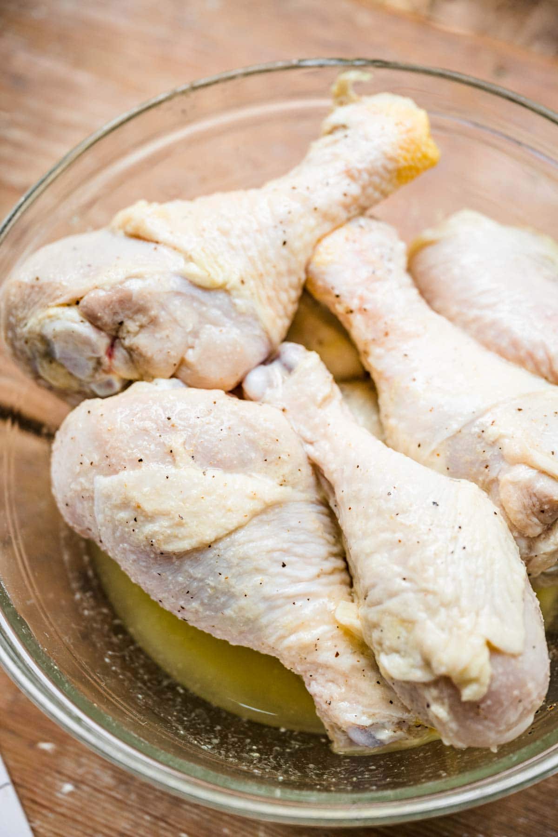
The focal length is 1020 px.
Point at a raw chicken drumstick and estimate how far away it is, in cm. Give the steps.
Pixel: (421, 567)
Endpoints: (284, 343), (519, 732)
Apparent span = sqrt((519 - 284)**2 + (732 - 343)**2) = 454 px
Physical span ~ 12.5 cm
Distance from the camera = focal length * physical span / apparent span = 1020 * 12.5 / 454 = 28.1 cm
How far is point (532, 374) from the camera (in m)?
0.322
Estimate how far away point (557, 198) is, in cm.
39.6
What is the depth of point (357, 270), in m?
0.333
